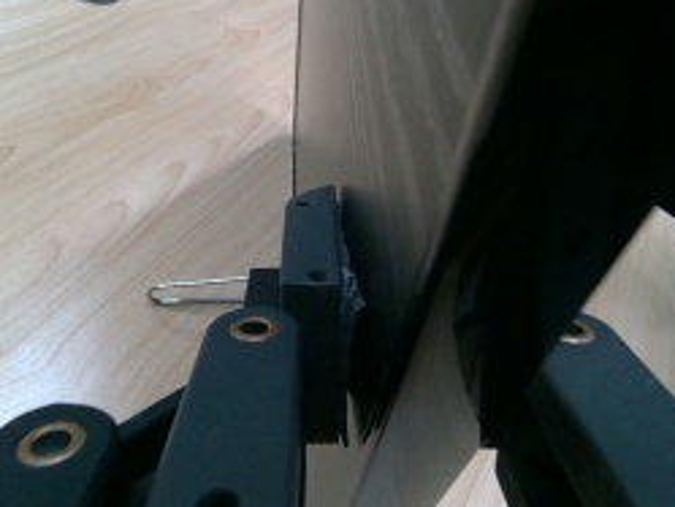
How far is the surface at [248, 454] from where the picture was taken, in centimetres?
It's roughly 5.7 centimetres from the lens.

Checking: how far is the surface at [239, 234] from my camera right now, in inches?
I'd say 13.1 inches.

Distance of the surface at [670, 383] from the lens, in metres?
Approximately 0.410 metres.

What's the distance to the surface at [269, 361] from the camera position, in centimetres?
Looks like 7.1 centimetres.

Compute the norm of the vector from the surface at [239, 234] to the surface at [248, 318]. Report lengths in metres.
0.258 metres or so.

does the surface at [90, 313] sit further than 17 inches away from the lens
No.

